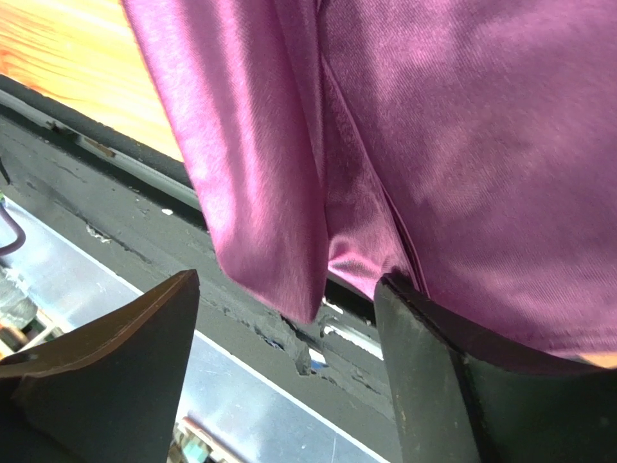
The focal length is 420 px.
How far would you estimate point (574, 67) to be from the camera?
0.086 meters

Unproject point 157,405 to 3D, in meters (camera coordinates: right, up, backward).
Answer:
(-0.038, -0.044, -0.103)

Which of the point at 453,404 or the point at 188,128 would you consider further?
the point at 188,128

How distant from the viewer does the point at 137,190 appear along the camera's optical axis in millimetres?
230

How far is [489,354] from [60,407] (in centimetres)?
7.0

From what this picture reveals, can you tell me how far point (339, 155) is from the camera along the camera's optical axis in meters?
0.131

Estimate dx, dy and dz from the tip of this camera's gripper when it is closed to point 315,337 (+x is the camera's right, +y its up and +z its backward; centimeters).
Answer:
(1.2, -3.7, -6.3)

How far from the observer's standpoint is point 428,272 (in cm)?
13.7

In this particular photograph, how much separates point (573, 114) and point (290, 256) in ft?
0.288

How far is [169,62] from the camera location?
12.2cm

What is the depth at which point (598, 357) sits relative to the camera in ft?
0.406

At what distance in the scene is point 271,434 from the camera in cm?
35.9

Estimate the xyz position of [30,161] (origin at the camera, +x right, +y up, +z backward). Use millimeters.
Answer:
(-210, 53, -300)

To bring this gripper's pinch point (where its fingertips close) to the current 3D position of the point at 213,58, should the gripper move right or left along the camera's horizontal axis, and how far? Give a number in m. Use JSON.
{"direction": "left", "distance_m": 0.019}

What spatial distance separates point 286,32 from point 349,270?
82 mm

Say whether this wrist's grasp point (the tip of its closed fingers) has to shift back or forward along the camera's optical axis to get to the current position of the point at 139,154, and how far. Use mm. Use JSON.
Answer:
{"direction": "forward", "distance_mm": 64}

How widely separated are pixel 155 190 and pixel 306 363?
0.415ft

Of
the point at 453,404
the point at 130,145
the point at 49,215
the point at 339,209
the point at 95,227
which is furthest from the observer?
the point at 49,215

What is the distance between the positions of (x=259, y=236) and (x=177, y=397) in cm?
5.7

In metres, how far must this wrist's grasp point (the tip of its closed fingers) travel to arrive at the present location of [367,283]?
0.031

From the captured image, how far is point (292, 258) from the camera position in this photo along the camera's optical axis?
0.466 feet

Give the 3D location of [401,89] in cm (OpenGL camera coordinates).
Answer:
(2.4, 3.7, -10.8)

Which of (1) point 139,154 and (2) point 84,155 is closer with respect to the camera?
(1) point 139,154

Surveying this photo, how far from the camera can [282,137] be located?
0.124 m

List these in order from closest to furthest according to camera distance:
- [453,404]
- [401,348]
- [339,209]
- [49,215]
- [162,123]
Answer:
[453,404], [401,348], [339,209], [162,123], [49,215]

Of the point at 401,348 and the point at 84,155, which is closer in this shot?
the point at 401,348

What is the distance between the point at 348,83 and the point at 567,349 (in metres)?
0.102
